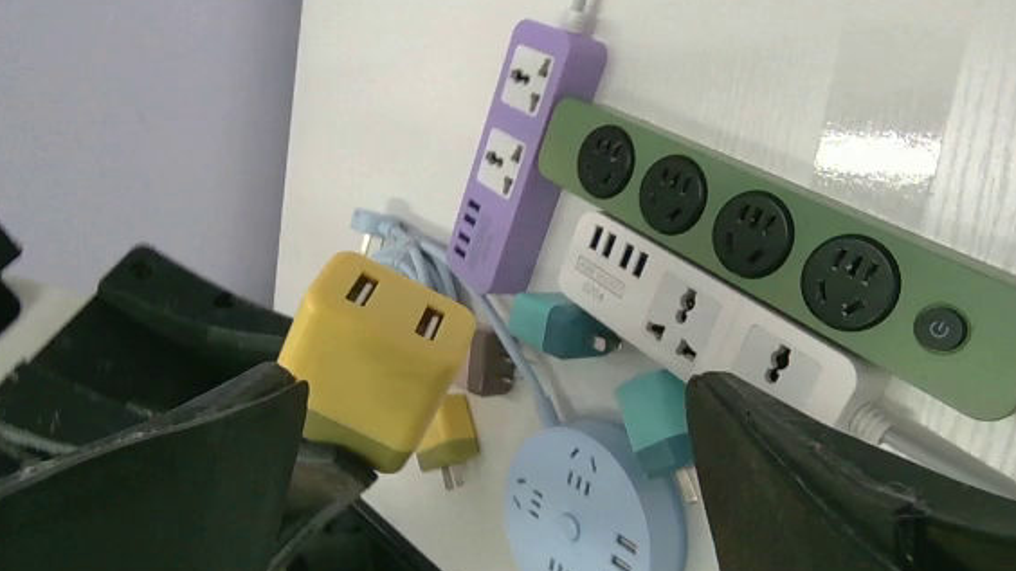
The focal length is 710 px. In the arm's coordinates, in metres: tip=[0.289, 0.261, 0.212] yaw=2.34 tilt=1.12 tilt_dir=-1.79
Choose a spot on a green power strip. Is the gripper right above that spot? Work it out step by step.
Green power strip: pixel (971, 334)
Spot straight below the gripper: (850, 333)
Gap right in the image ≈ 0.040 m
Gap up in the image ≈ 0.002 m
Image right, in the arm's axes = (cos(yaw), sin(yaw)) = (cos(2.34), sin(2.34)) = (-0.696, 0.718)
Image up, in the arm's axes = (-sin(yaw), cos(yaw)) = (-0.718, -0.696)
Move = gap right * image right + gap up * image up = 0.040 * (-0.696, 0.718) + 0.002 * (-0.718, -0.696) = (-0.029, 0.027) m
Target = tip + move = (0.289, 0.261) + (-0.029, 0.027) = (0.260, 0.288) m
Distance to move = sqrt((-0.029)^2 + 0.027^2) = 0.040 m
Lined up (within 0.02 m)? 0.040 >= 0.02, so no
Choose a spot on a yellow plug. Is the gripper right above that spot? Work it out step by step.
Yellow plug: pixel (379, 343)
Spot straight below the gripper: (850, 333)
Gap right in the image ≈ -0.026 m
Gap up in the image ≈ 0.005 m
Image right, in the arm's axes = (cos(yaw), sin(yaw)) = (cos(2.34), sin(2.34)) = (-0.696, 0.718)
Image up, in the arm's axes = (-sin(yaw), cos(yaw)) = (-0.718, -0.696)
Move = gap right * image right + gap up * image up = -0.026 * (-0.696, 0.718) + 0.005 * (-0.718, -0.696) = (0.015, -0.022) m
Target = tip + move = (0.289, 0.261) + (0.015, -0.022) = (0.304, 0.239) m
Distance to move = sqrt(0.015^2 + (-0.022)^2) = 0.027 m
Lined up (within 0.02 m)? 0.027 >= 0.02, so no
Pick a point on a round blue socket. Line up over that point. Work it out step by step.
Round blue socket: pixel (595, 528)
Spot straight below the gripper: (850, 333)
Gap right in the image ≈ -0.126 m
Gap up in the image ≈ -0.109 m
Image right, in the arm's axes = (cos(yaw), sin(yaw)) = (cos(2.34), sin(2.34)) = (-0.696, 0.718)
Image up, in the arm's axes = (-sin(yaw), cos(yaw)) = (-0.718, -0.696)
Move = gap right * image right + gap up * image up = -0.126 * (-0.696, 0.718) + (-0.109) * (-0.718, -0.696) = (0.166, -0.015) m
Target = tip + move = (0.289, 0.261) + (0.166, -0.015) = (0.455, 0.246) m
Distance to move = sqrt(0.166^2 + (-0.015)^2) = 0.167 m
Lined up already (within 0.02 m)? 0.167 >= 0.02, so no
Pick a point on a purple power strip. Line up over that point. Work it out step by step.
Purple power strip: pixel (552, 63)
Spot straight below the gripper: (850, 333)
Gap right in the image ≈ -0.158 m
Gap up in the image ≈ 0.134 m
Image right, in the arm's axes = (cos(yaw), sin(yaw)) = (cos(2.34), sin(2.34)) = (-0.696, 0.718)
Image up, in the arm's axes = (-sin(yaw), cos(yaw)) = (-0.718, -0.696)
Move = gap right * image right + gap up * image up = -0.158 * (-0.696, 0.718) + 0.134 * (-0.718, -0.696) = (0.014, -0.207) m
Target = tip + move = (0.289, 0.261) + (0.014, -0.207) = (0.303, 0.054) m
Distance to move = sqrt(0.014^2 + (-0.207)^2) = 0.207 m
Lined up already (within 0.02 m)? 0.207 >= 0.02, so no
